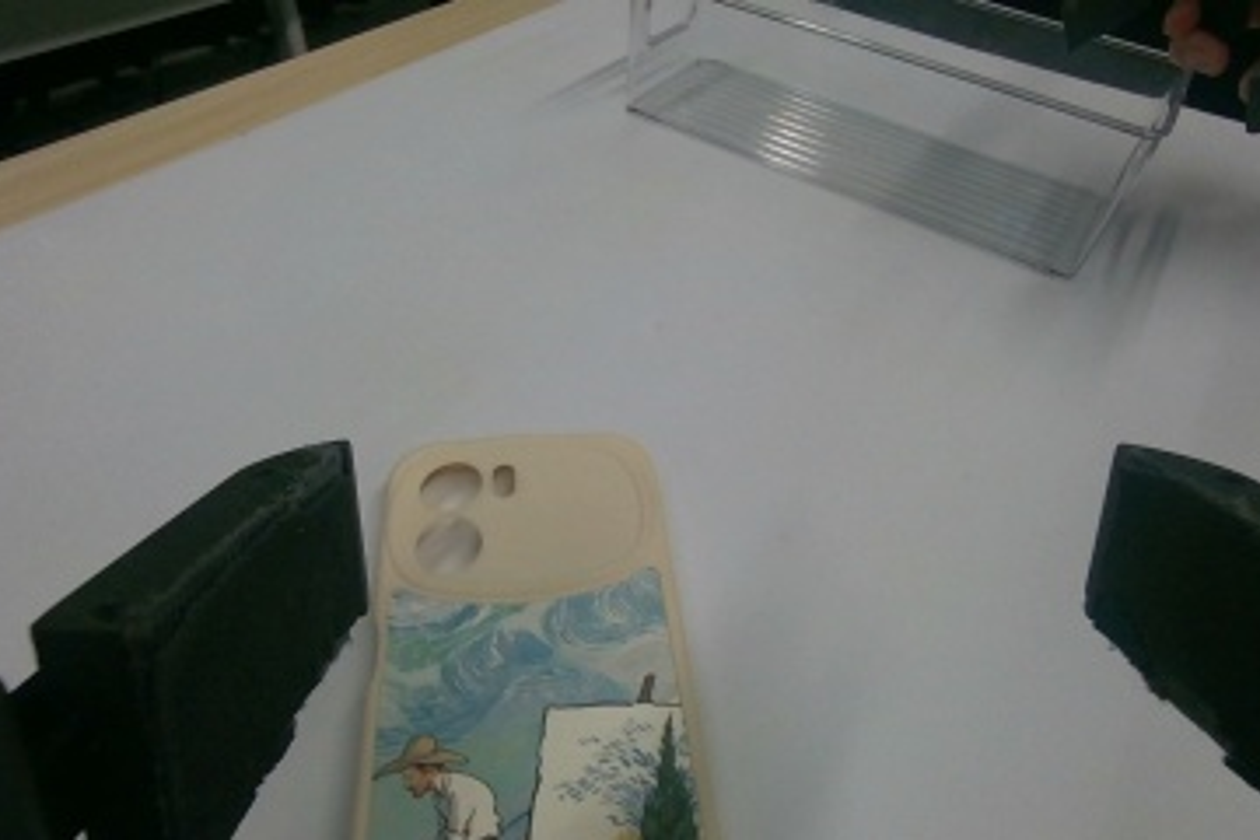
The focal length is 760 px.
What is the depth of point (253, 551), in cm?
6.7
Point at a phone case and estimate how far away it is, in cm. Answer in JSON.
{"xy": [526, 666], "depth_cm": 19.2}
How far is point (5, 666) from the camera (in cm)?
19.2
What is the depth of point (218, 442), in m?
0.245
